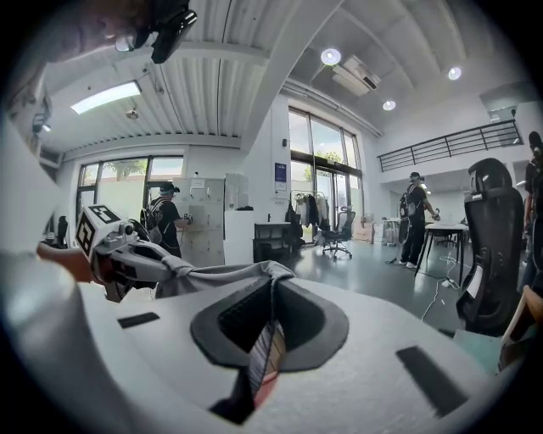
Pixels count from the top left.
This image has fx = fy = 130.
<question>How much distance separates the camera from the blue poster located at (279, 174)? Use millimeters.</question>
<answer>2993mm</answer>
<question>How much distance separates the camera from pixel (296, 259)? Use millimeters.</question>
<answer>2587mm</answer>
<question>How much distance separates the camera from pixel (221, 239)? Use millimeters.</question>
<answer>2103mm</answer>
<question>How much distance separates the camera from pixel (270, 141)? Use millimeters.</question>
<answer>2933mm</answer>
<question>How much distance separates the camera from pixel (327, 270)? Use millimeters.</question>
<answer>1971mm</answer>
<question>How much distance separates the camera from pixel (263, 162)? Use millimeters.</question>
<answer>2871mm</answer>
